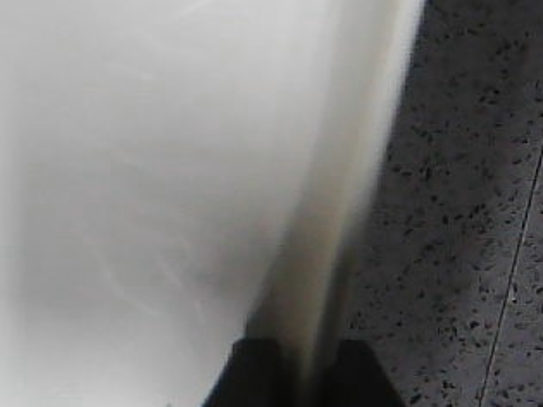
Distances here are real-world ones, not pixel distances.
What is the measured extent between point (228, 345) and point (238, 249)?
0.056 feet

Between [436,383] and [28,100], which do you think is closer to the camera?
[28,100]

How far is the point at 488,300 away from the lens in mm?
240

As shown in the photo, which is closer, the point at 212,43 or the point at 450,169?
the point at 212,43

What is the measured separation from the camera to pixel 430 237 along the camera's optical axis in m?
0.243

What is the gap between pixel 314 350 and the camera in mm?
114

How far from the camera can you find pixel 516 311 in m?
0.239

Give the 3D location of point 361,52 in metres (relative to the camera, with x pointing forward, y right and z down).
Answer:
(0.127, 0.013, -0.023)

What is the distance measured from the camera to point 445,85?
0.241 m

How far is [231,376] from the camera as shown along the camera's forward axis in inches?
4.05

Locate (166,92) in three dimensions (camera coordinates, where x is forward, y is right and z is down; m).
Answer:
(0.132, -0.016, -0.017)

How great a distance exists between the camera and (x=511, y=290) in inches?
9.43

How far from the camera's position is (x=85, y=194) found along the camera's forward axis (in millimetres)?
140

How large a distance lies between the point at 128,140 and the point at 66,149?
1.1 cm

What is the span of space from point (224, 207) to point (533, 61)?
14.1 centimetres

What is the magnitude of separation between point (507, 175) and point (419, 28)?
0.160ft

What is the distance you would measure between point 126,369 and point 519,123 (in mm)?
142

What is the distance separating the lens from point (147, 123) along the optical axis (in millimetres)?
134

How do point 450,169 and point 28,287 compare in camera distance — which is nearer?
point 28,287

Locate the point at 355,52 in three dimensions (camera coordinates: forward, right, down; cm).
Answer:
(12.6, 1.3, -2.3)

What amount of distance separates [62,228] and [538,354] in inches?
5.93
